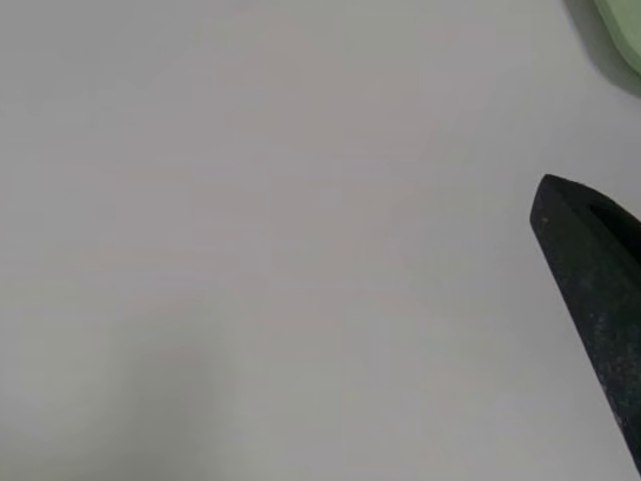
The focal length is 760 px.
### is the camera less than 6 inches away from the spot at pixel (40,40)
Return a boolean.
False

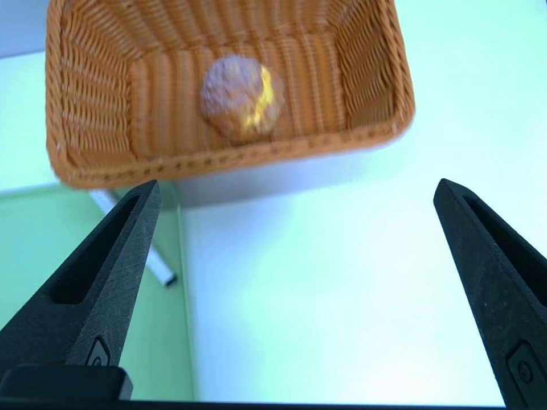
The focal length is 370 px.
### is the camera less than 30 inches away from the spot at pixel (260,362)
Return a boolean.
True

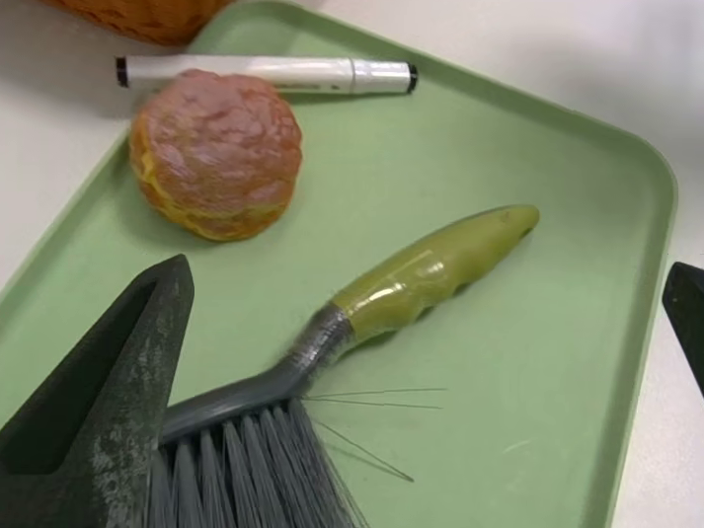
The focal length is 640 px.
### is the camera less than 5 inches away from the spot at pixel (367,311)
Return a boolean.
False

